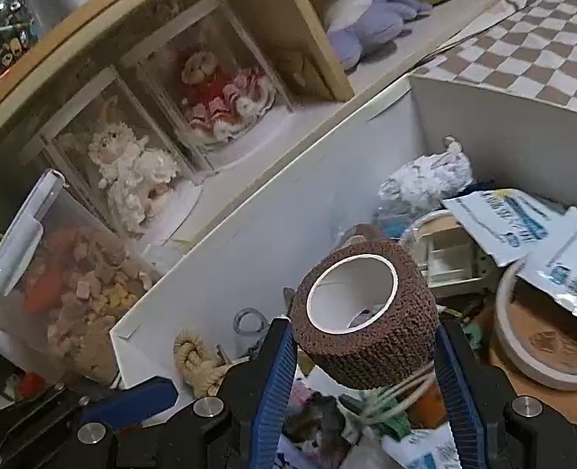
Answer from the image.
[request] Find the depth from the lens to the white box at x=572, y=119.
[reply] 7.9in
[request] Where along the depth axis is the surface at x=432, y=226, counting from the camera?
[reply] 11.0in
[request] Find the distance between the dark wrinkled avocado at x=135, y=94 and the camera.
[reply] Not in this picture
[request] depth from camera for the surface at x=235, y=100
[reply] 20.8in
